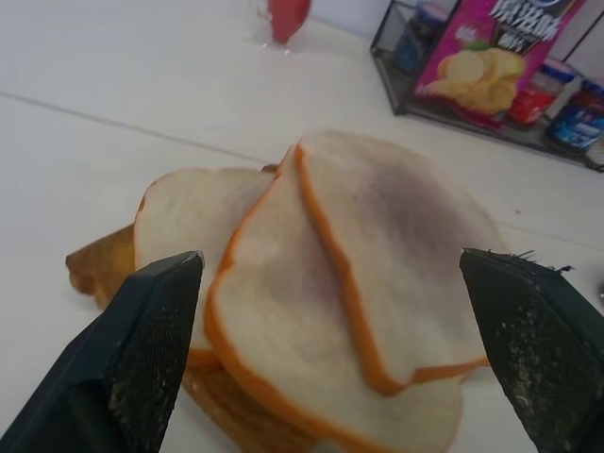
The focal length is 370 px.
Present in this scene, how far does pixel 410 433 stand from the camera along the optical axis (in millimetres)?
117

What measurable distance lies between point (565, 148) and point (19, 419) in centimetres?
59.0

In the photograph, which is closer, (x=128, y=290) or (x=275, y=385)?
(x=128, y=290)

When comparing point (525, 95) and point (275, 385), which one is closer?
point (275, 385)

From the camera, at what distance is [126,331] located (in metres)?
0.06

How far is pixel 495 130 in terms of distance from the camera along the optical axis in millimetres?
459

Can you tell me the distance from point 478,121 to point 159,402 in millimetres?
487

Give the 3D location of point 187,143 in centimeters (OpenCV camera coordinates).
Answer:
(-8.1, -6.1, 26.8)

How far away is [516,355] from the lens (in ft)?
0.25

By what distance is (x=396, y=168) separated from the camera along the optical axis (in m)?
0.20

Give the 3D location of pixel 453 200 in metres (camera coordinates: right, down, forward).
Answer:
(0.083, -0.016, 0.203)

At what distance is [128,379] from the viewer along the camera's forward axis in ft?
0.20

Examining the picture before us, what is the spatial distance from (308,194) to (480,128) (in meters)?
0.37

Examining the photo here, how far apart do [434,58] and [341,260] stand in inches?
14.00

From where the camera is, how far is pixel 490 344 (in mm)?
87

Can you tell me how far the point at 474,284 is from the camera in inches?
3.72

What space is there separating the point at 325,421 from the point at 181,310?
5.5cm

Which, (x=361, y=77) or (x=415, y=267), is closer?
(x=415, y=267)

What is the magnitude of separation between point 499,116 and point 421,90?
0.11 meters

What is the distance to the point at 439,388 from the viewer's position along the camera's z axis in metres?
0.13

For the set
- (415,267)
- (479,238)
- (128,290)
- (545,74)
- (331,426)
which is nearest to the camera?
(128,290)

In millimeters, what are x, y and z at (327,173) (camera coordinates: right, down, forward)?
(12, -26, 176)

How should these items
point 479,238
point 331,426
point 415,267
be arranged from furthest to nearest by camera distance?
point 479,238
point 415,267
point 331,426
